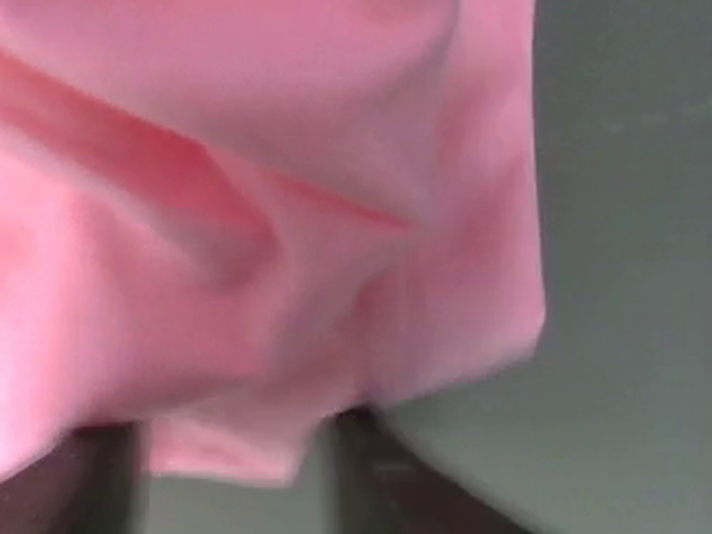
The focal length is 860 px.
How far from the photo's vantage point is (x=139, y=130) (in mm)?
105

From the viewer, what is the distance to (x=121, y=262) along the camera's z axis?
0.111m

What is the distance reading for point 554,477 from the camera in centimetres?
15.5

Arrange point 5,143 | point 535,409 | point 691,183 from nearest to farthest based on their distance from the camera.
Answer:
point 5,143 → point 691,183 → point 535,409

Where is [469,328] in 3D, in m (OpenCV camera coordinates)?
(0.016, 0.009, 0.128)

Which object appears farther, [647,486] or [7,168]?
[647,486]

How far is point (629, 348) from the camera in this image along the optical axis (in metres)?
0.141

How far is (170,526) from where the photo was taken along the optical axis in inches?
6.70

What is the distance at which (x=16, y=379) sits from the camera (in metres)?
0.124

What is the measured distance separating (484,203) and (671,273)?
0.115ft

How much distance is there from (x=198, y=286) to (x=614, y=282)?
0.064 metres

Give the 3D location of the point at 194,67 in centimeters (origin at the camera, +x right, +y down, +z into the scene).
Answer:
(-1.9, -2.3, 9.8)

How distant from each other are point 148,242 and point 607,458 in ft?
0.292

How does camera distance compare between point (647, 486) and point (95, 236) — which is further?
point (647, 486)

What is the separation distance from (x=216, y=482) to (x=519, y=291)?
0.073 m

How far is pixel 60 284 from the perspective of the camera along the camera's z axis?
115mm

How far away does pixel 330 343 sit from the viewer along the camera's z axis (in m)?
0.125

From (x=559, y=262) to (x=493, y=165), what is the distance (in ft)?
0.085

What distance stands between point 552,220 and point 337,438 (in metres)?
0.046

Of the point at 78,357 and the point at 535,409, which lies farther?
the point at 535,409

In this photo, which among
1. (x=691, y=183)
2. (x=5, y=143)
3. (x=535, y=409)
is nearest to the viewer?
(x=5, y=143)

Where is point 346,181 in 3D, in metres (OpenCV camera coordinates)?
(-0.001, -0.010, 0.107)

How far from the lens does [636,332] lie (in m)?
0.140
